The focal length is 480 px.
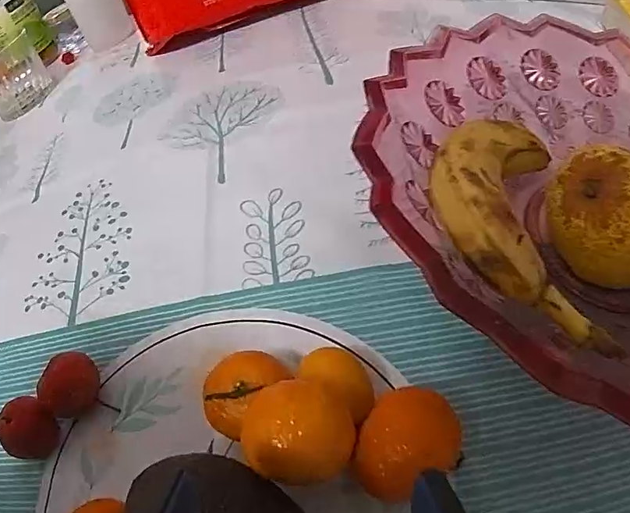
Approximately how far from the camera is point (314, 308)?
0.780 ft

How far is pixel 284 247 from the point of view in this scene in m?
0.264

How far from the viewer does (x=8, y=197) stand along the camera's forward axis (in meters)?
0.359

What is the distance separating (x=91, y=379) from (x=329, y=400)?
129 mm

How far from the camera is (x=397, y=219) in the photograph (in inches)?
6.80

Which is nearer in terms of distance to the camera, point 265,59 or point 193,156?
point 193,156

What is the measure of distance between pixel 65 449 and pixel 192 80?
326 mm

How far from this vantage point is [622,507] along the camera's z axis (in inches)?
6.02

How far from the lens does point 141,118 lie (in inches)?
15.01

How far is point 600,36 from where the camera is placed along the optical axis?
25.9 cm

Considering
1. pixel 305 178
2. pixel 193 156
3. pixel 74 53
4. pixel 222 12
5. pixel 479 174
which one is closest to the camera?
pixel 479 174

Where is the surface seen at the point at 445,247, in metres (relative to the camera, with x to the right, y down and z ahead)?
(0.048, -0.004, 0.173)

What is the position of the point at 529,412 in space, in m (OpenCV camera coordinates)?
(0.096, 0.065, 0.188)

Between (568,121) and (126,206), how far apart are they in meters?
0.299

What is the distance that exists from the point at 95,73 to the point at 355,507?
50.8 centimetres

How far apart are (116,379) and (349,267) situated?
0.137 metres

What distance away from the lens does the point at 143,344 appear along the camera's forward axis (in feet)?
0.789

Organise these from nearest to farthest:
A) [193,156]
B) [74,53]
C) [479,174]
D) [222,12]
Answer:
[479,174]
[193,156]
[222,12]
[74,53]

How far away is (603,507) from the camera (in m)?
0.155

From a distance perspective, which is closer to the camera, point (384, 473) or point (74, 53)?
point (384, 473)

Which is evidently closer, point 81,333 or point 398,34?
point 81,333

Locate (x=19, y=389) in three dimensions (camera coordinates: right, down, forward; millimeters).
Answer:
(-177, 71, 237)

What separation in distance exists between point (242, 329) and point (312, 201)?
0.090 meters
